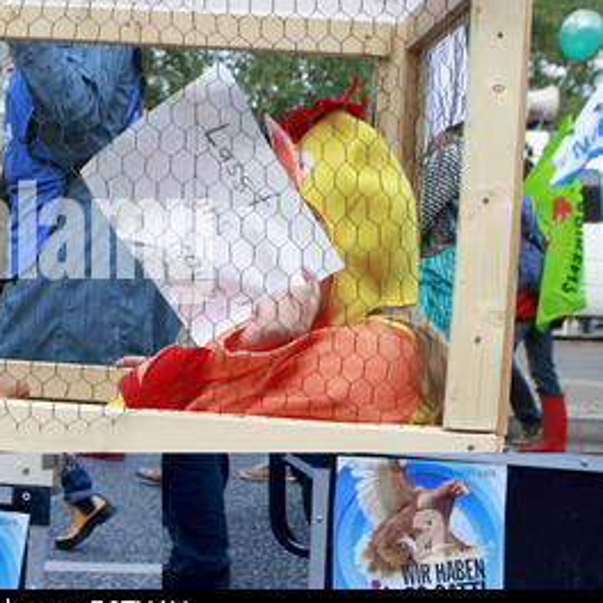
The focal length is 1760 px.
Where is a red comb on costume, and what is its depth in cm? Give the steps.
Location: (323, 110)
Edge pixels: (284, 126), (366, 97)
Size in pixels = sqrt((366 - 284)**2 + (126 - 97)**2) = 87 px
True size ~ 15.2 cm
Distance = focal length * true size / size in pixels = 1760 * 15.2 / 87 = 307.5 cm
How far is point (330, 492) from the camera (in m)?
2.625
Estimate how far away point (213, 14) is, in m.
3.389
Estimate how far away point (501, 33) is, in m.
2.625
